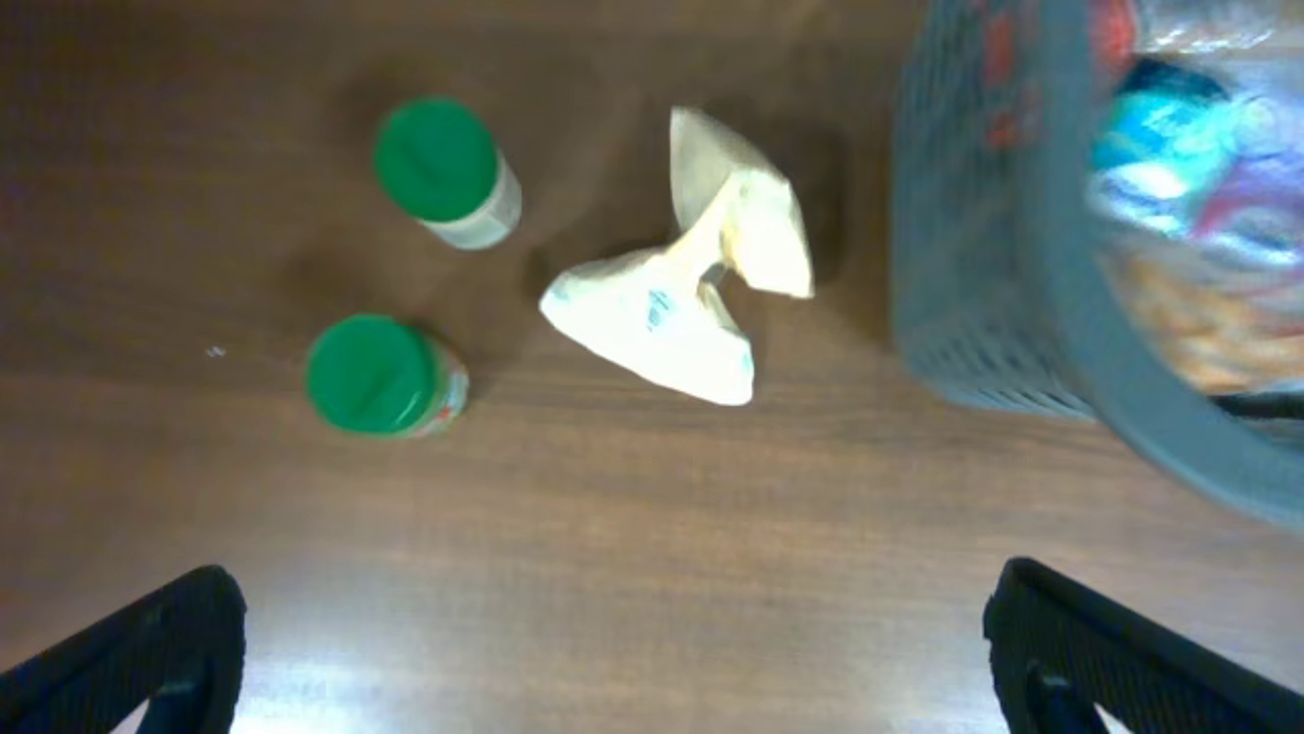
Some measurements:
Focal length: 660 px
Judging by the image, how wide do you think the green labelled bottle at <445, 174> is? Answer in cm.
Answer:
roughly 6.4 cm
